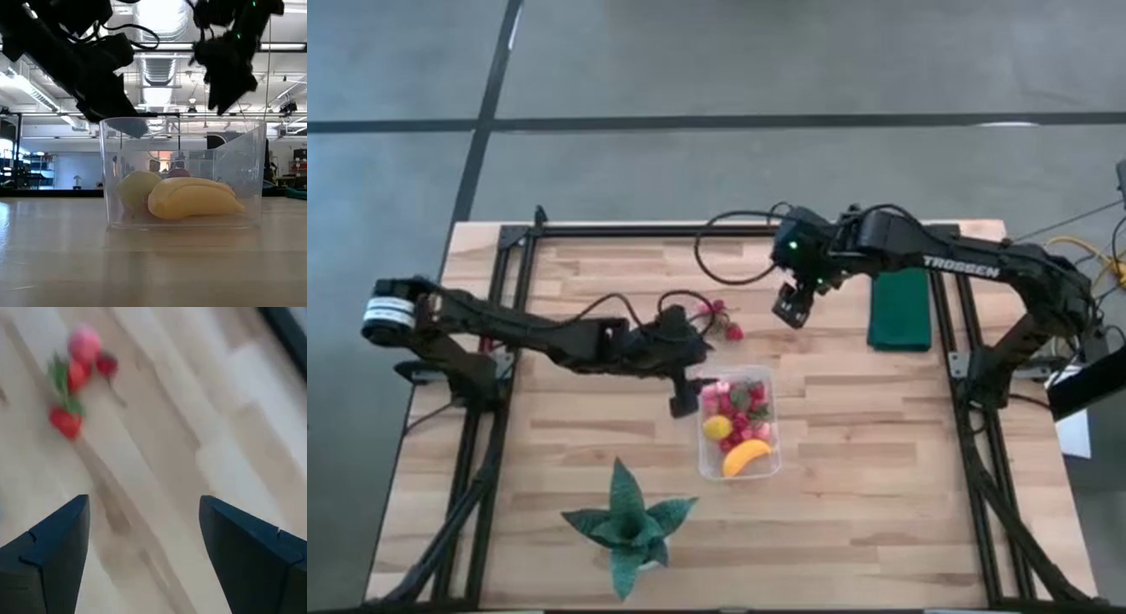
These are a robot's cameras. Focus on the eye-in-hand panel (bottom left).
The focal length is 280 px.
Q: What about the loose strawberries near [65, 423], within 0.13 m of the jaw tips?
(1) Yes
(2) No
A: (2) No
